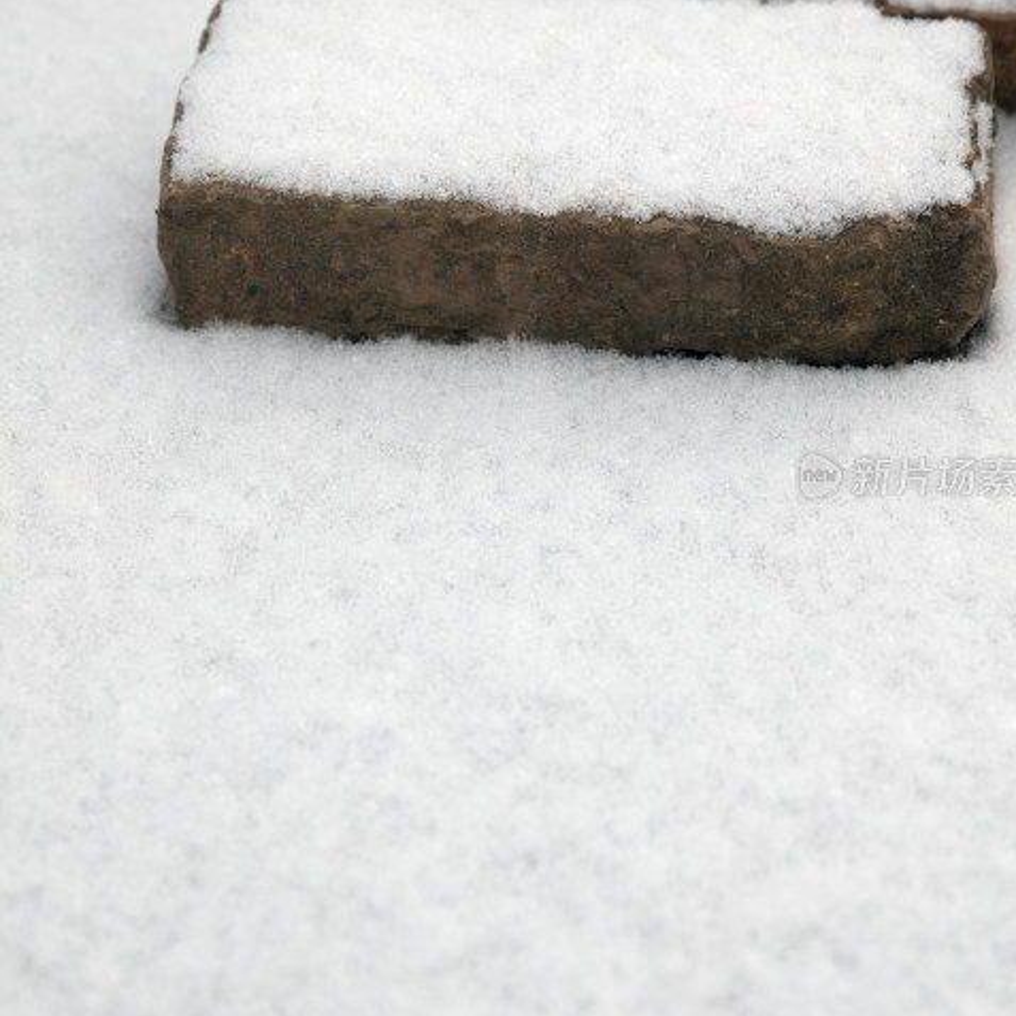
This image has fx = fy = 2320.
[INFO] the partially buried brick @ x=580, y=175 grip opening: 8 cm
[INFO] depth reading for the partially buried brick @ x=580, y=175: 57 cm
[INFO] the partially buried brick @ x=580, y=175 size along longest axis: 21 cm
